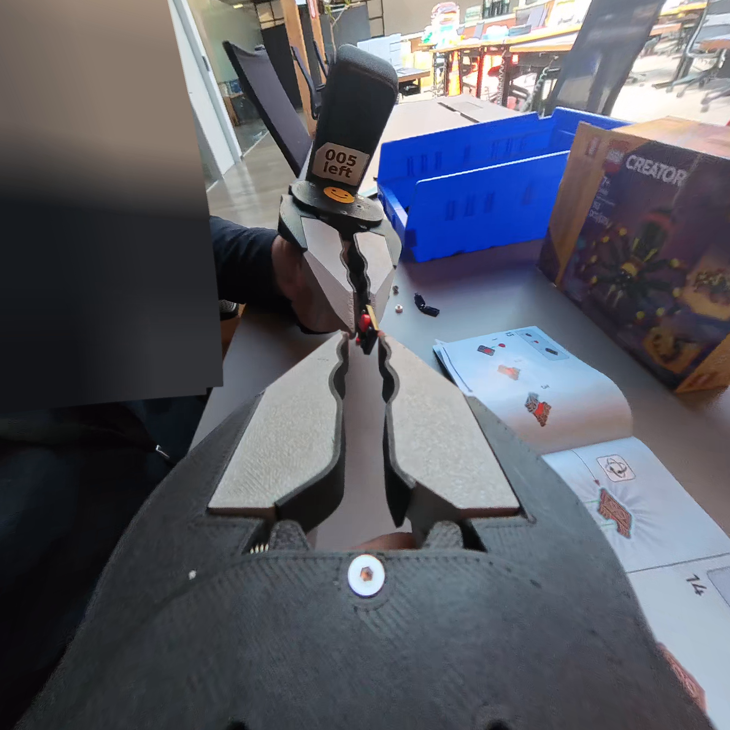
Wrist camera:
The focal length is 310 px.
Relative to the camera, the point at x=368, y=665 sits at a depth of 41 mm.
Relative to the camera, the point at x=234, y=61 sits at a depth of 778 mm.
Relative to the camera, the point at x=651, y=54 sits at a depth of 4327 mm.
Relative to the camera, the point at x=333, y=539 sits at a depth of 193 mm.
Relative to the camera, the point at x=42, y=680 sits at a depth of 221 mm.
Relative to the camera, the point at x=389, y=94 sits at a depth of 198 mm.
